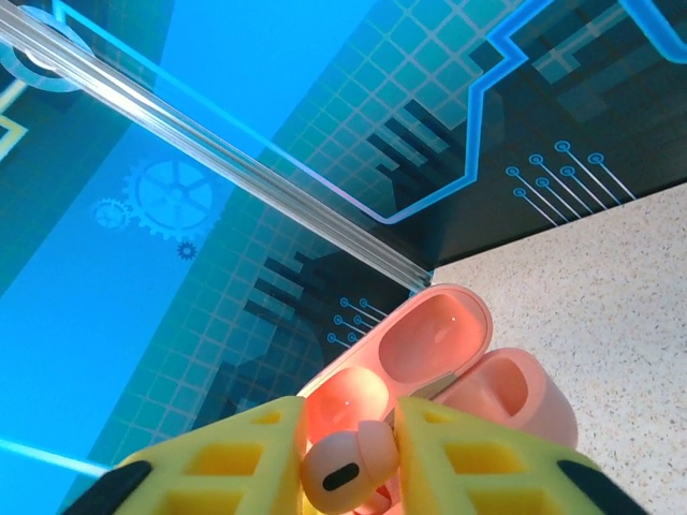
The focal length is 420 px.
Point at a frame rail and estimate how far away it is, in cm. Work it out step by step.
Location: (215, 150)
Edges: (201, 163), (217, 136)
Apparent size = sqrt((217 - 201)^2 + (163 - 136)^2) = 31 px
Real size ≈ 5.4 cm
Depth = focal length * real size / apparent size = 420 * 5.4 / 31 = 73.2 cm
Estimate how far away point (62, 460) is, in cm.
53.5
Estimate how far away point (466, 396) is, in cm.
10.0
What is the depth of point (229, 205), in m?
0.735
